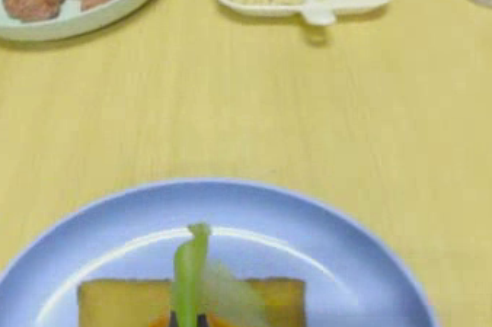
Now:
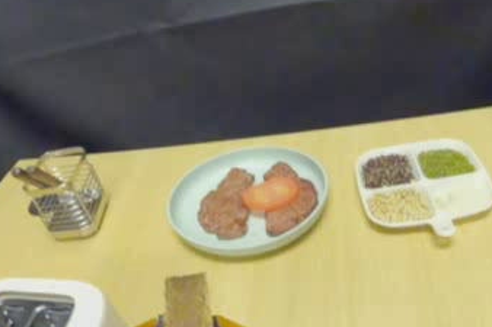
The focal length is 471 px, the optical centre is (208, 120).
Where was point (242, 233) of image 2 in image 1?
[51, 15]
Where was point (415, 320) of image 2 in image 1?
[270, 132]
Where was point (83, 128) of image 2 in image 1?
out of view
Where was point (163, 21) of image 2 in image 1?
out of view
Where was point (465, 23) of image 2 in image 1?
out of view
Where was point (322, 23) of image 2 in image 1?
out of view
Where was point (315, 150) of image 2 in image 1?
out of view
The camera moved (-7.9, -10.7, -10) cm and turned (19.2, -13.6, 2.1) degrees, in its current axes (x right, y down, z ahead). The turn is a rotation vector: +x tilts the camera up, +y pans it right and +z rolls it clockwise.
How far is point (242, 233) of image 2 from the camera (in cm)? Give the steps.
In image 1: (51, 15)
Lens distortion: too large to triangulate
Depth ≈ 51.3 cm
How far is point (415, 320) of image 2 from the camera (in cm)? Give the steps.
In image 1: (270, 132)
Lens distortion: too large to triangulate
Depth ≈ 35.2 cm
